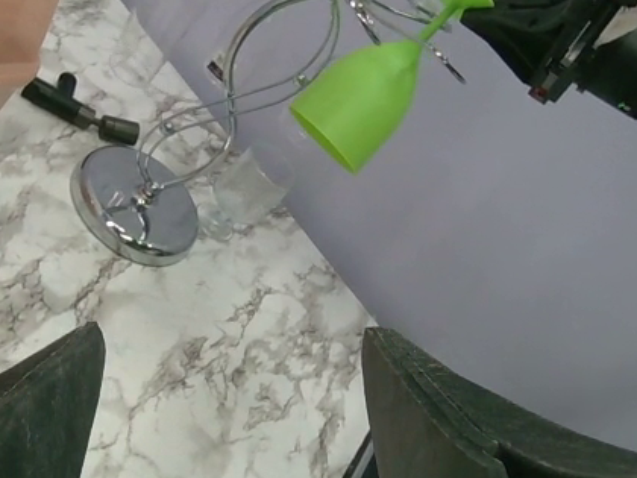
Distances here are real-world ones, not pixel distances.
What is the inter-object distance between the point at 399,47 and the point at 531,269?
16.02 inches

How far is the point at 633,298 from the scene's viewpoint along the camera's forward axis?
2.462 ft

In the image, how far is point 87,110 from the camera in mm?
631

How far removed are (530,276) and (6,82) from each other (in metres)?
0.640

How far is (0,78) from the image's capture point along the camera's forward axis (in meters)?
0.443

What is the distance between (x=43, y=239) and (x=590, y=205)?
24.12 inches

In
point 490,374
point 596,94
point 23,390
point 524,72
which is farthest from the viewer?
point 490,374

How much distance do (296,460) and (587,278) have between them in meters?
0.429

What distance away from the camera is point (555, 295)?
784 mm

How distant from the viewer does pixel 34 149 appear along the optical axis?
1.891ft

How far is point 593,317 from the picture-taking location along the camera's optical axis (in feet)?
2.544

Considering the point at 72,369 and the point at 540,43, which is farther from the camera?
the point at 540,43

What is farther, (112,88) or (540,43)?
(112,88)

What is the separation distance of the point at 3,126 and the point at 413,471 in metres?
0.587

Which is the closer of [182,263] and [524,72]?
[524,72]

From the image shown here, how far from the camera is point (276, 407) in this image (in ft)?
2.027

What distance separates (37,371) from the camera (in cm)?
10.3

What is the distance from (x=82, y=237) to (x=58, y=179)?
0.228 ft

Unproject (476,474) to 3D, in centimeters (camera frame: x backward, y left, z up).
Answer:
(-7.5, -2.0, -2.9)

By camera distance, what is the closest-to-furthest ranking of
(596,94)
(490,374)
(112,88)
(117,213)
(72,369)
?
(72,369) < (596,94) < (117,213) < (112,88) < (490,374)

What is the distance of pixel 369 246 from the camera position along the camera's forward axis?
860mm

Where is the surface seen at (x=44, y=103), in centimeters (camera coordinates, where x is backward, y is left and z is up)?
(-61.2, 29.1, 14.4)

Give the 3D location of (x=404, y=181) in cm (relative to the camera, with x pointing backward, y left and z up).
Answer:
(-81.2, -11.2, 7.6)
